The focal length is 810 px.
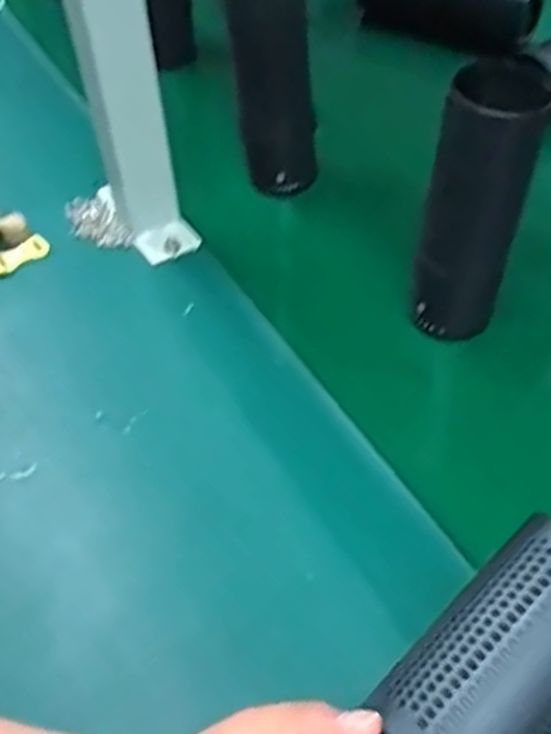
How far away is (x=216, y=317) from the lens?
53.6 cm

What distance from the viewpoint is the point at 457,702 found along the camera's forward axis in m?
0.267

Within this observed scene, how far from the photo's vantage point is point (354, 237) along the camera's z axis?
0.683 m

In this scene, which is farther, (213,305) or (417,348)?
(417,348)

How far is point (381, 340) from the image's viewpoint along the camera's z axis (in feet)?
2.435

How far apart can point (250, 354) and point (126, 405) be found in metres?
0.087

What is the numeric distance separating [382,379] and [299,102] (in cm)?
27.9

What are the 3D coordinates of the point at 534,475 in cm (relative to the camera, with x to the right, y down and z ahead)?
(25.3, 10.6, 80.6)

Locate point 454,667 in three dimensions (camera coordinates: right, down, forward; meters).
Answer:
(0.059, 0.099, 0.273)

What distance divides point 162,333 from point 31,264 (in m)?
0.117

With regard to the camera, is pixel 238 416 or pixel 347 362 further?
pixel 347 362

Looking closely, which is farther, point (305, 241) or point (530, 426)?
point (530, 426)

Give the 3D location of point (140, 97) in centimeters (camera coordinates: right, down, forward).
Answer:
(-8.7, -17.3, 51.6)

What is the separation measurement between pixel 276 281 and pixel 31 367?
0.238 meters

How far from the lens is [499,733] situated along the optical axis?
265 mm

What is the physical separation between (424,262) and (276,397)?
12.5cm

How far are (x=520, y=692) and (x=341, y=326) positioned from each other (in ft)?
1.565

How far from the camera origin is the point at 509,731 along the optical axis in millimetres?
265

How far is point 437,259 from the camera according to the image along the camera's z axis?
0.496 meters

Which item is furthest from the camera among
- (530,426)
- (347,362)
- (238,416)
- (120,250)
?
(530,426)

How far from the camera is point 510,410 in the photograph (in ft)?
2.679

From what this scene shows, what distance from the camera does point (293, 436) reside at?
0.524 m

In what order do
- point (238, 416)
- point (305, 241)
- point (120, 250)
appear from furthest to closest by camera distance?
point (305, 241) → point (120, 250) → point (238, 416)
